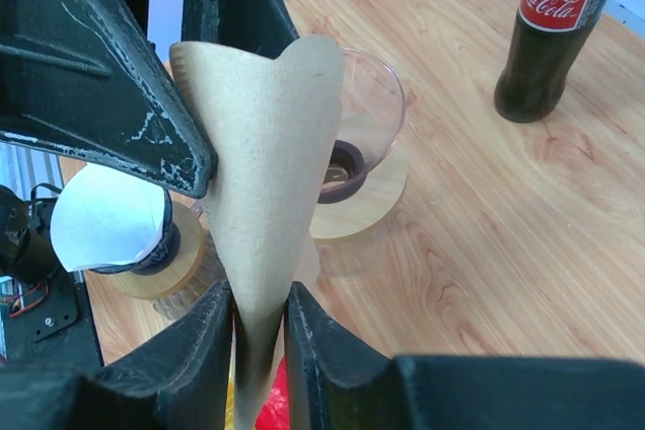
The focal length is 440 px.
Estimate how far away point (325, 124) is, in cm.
10.3
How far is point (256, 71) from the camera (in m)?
0.093
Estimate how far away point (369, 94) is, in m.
0.305
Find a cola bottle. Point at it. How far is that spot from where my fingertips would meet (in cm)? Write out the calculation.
Where the fingertips would meet: at (240, 293), depth: about 14.9 cm
Cola bottle: at (557, 22), depth: about 35.9 cm
Ahead = object depth - fingertip depth = 35.9 - 14.9 = 21.0 cm
Right of the fingertips: about 25.5 cm
Down from the fingertips: about -20.0 cm
Straight-line distance = sqrt(ahead^2 + right^2 + down^2) = sqrt(21.0^2 + 25.5^2 + (-20.0)^2) = 38.6 cm
